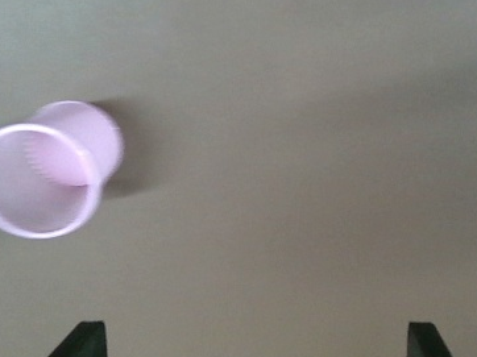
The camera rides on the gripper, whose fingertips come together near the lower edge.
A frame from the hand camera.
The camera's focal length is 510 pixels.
1. Estimate the distance between the fingertips and the pink cup at x=49, y=169.
The gap is 357 mm.
